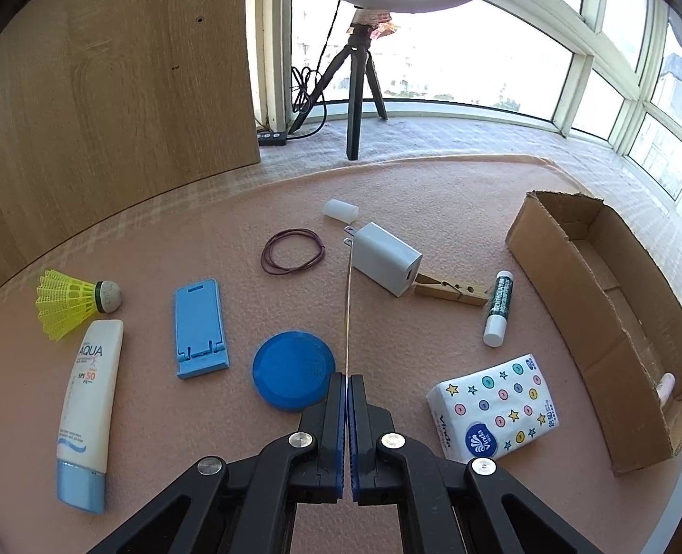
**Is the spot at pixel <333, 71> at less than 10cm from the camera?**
no

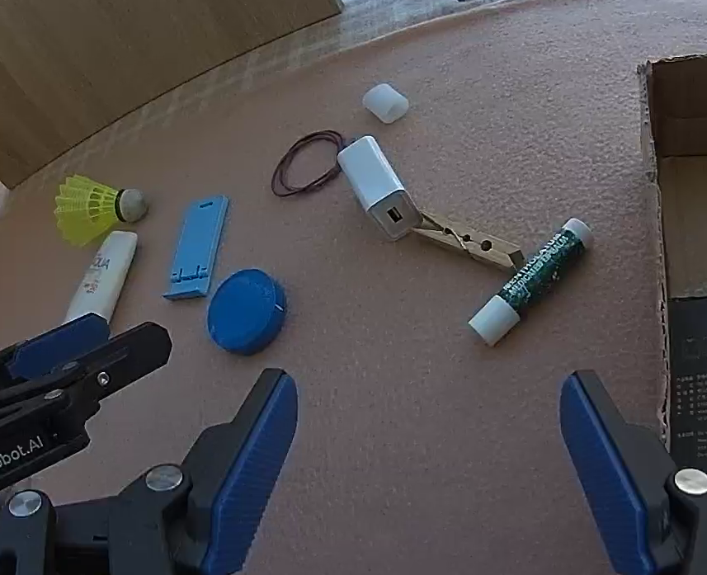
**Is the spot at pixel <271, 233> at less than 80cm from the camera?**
yes

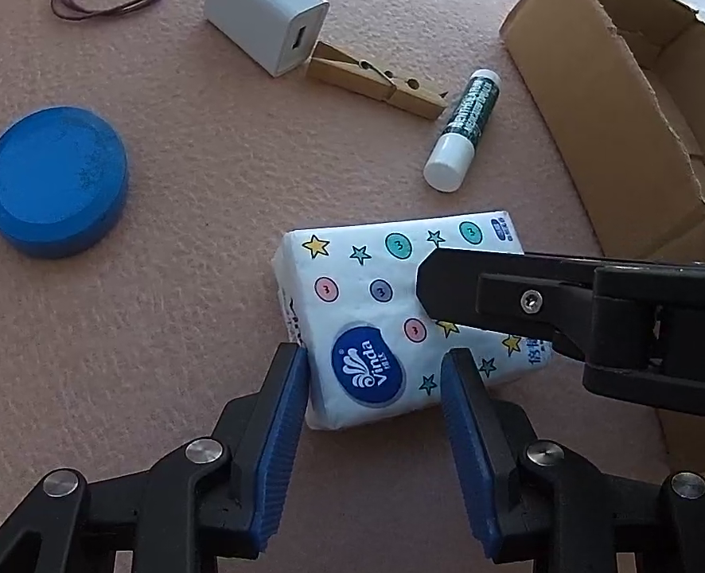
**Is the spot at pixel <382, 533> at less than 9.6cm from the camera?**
no

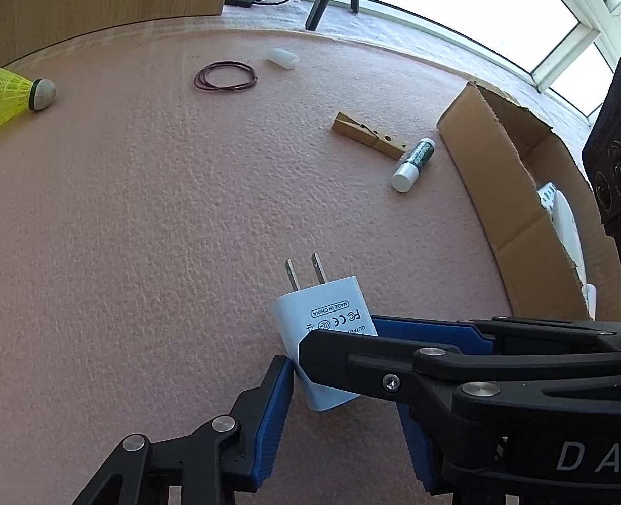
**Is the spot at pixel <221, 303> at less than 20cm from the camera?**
yes

